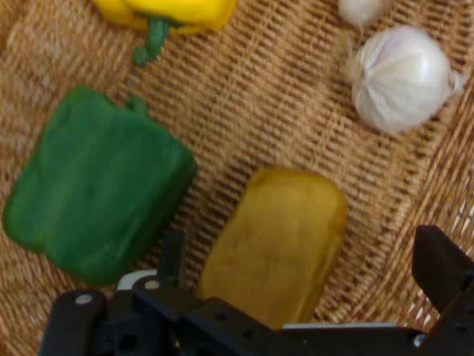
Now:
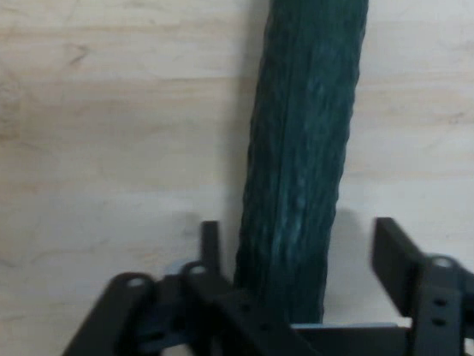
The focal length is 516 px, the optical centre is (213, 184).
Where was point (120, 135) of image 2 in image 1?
out of view
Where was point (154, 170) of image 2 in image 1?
out of view
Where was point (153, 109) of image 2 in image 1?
out of view
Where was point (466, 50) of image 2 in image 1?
out of view
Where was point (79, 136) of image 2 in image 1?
out of view
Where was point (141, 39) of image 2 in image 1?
out of view
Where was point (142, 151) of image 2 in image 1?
out of view
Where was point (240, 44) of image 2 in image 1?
out of view
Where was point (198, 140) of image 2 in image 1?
out of view
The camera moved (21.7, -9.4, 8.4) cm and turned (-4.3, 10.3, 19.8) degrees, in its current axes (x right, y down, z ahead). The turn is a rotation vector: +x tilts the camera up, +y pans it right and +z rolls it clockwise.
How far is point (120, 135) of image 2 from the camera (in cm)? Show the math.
Same point in image 1: out of view, so can't triangulate
Depth ~ 22.1 cm
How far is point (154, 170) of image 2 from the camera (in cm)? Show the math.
Same point in image 1: out of view, so can't triangulate
Depth ~ 22.1 cm
